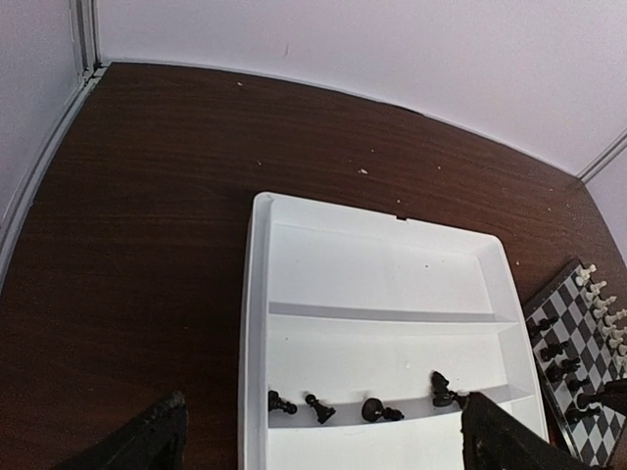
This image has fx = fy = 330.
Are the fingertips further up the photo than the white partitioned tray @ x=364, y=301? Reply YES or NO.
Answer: NO
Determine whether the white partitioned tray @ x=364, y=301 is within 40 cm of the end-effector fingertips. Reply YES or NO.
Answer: YES
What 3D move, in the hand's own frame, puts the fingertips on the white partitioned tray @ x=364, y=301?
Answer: 3.5 cm to the right / 8.1 cm down / 18.4 cm forward
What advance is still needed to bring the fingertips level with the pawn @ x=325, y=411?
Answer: 8.9 cm
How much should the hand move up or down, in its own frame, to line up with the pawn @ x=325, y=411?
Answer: 11.7 cm down
